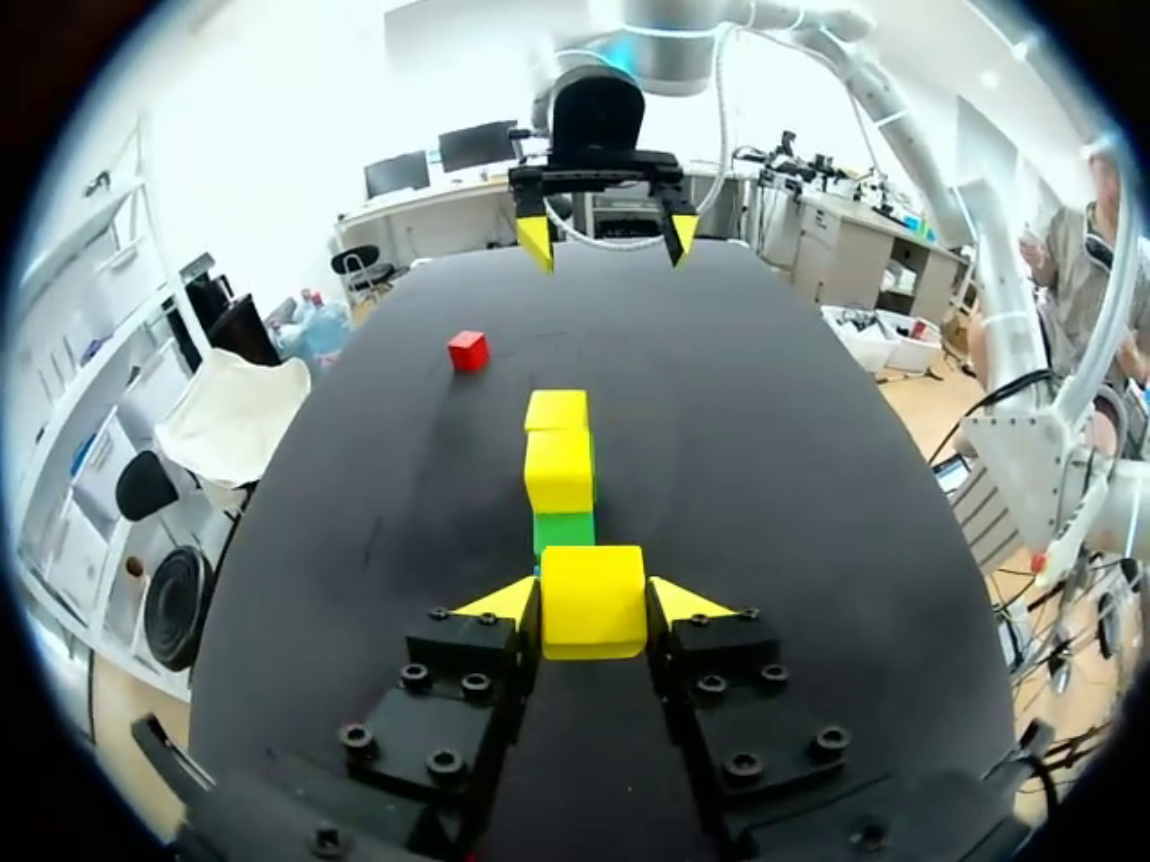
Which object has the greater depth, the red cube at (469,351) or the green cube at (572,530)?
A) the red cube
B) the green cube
A
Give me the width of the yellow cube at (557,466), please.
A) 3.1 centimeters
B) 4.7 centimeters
A
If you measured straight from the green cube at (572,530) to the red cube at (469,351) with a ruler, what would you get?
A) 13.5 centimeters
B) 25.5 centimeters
B
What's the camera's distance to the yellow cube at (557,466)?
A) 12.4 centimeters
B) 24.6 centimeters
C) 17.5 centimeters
C
